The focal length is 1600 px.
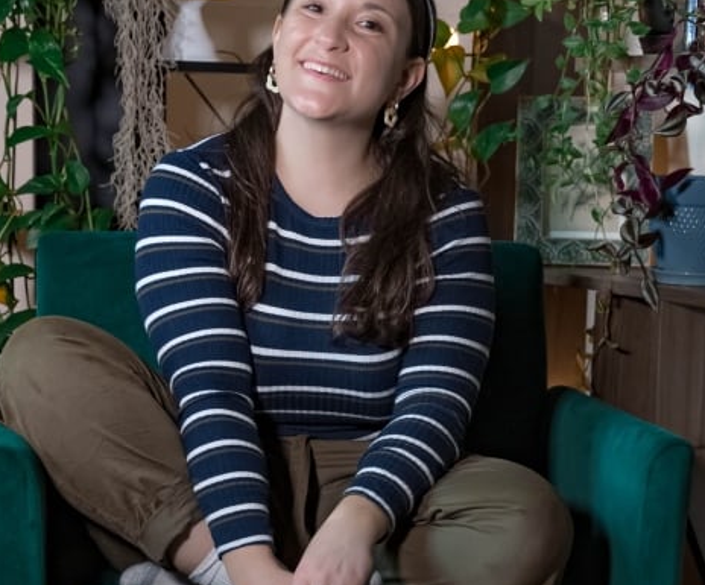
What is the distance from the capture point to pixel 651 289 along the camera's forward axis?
7.34ft

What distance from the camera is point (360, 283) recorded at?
6.13ft

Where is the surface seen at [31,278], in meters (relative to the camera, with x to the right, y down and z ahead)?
(-0.55, -0.02, 2.72)

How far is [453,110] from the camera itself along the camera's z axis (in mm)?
2580

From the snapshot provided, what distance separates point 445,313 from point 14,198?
3.47ft

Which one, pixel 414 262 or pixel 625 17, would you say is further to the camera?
pixel 625 17

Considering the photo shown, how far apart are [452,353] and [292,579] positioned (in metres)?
0.38

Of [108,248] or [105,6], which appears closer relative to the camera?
[108,248]

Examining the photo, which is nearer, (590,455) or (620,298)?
(590,455)

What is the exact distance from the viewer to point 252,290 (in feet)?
6.09

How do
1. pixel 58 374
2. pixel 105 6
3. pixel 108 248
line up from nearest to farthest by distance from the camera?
1. pixel 58 374
2. pixel 108 248
3. pixel 105 6

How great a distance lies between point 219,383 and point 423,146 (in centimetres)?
44

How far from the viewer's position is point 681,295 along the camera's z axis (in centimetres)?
225

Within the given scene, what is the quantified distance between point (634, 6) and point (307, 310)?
82 cm

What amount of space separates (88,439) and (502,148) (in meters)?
1.22

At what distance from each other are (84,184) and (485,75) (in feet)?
2.17

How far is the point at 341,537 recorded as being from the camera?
162 cm

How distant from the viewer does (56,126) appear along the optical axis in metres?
2.56

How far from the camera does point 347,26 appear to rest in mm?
1910

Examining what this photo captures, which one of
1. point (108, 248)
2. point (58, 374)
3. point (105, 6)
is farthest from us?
point (105, 6)

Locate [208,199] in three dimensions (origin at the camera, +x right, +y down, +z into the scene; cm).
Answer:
(-17, -11, 188)

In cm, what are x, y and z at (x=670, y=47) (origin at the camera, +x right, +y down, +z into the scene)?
(44, -34, 221)

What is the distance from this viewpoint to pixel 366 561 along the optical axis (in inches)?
63.8
